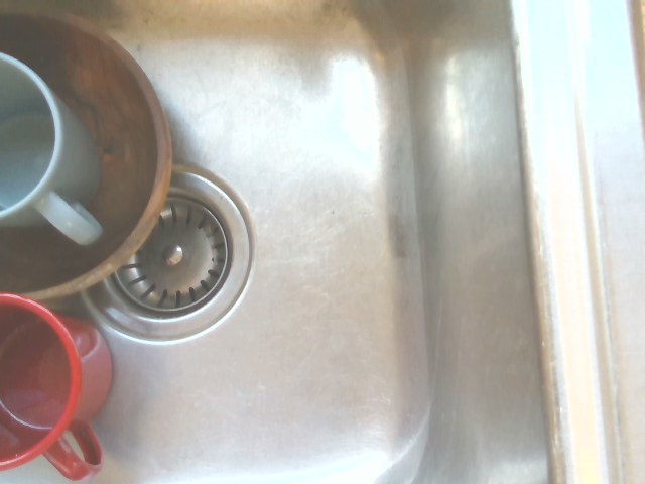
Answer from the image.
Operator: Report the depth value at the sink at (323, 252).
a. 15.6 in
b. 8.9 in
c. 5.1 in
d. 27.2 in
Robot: a. 15.6 in
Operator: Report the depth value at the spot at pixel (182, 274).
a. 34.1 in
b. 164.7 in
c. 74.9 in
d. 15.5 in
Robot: d. 15.5 in
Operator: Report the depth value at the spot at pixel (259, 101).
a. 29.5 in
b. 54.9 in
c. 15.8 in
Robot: c. 15.8 in
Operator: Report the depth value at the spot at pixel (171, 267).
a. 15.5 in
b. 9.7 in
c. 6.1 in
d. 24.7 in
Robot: a. 15.5 in
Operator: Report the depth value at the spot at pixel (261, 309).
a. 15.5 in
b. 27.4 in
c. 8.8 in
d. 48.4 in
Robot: a. 15.5 in
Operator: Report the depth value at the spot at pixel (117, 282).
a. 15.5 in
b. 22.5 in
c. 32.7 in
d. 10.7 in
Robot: a. 15.5 in
